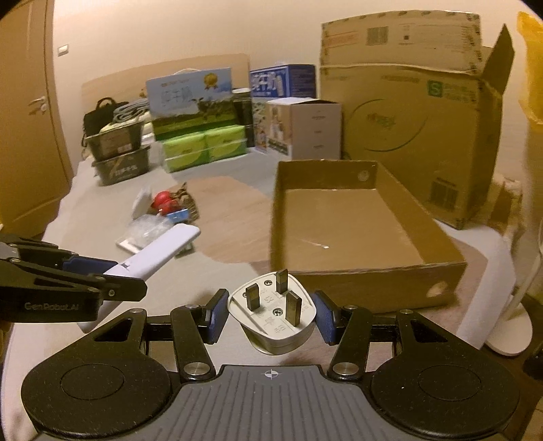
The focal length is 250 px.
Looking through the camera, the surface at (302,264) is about 12.9 in away.
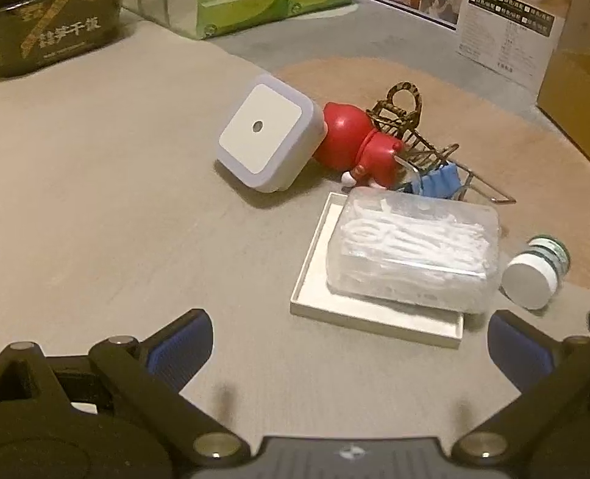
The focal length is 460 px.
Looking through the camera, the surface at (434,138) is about 13.4 in away.
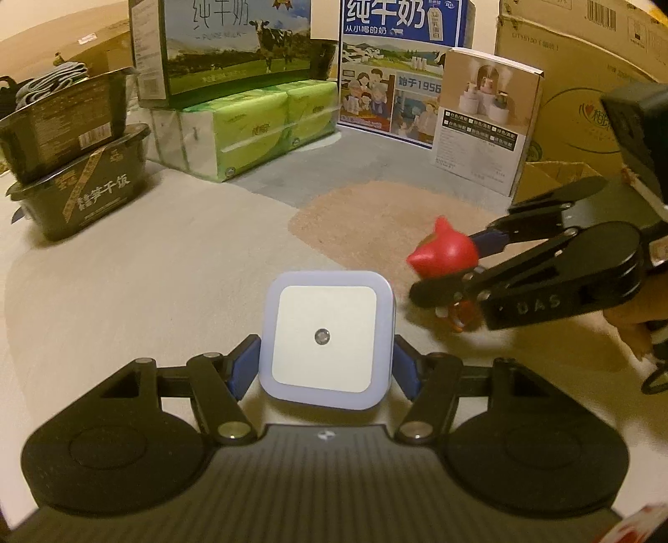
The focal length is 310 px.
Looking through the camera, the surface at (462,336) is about 7.9 in away.
